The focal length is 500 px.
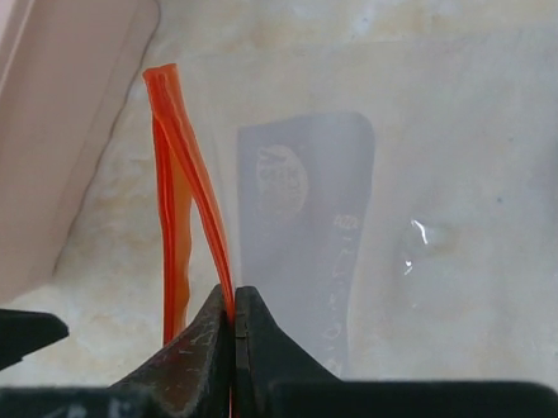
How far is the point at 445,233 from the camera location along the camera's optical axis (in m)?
0.303

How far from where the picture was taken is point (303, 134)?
1.085 feet

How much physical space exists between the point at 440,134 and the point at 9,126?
0.805 ft

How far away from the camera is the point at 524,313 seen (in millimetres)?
289

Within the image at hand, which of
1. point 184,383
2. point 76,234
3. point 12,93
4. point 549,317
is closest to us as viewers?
point 184,383

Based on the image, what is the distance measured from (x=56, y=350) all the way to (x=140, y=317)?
0.284ft

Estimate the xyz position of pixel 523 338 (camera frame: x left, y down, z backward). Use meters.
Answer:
(-0.140, 0.075, -0.289)

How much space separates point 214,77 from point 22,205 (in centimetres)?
15.5

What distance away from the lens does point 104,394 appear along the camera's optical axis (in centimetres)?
3.3

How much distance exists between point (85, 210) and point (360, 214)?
214 millimetres

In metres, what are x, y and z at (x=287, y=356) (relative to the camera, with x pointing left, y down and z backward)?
(-0.001, 0.028, -0.092)

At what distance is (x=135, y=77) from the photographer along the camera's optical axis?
0.371m

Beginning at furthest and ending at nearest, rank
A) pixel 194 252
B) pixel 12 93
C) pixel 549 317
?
pixel 194 252 → pixel 549 317 → pixel 12 93

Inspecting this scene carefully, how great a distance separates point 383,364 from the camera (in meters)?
0.312

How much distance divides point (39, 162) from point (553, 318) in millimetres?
318

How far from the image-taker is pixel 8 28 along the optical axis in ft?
0.747

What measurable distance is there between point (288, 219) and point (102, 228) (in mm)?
150

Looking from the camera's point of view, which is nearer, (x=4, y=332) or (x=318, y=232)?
(x=4, y=332)

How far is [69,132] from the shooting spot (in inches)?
12.52

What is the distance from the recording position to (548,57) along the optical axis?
29.0cm

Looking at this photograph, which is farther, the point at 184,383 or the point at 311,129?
the point at 311,129

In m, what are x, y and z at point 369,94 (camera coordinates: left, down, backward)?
(-0.056, -0.072, -0.319)
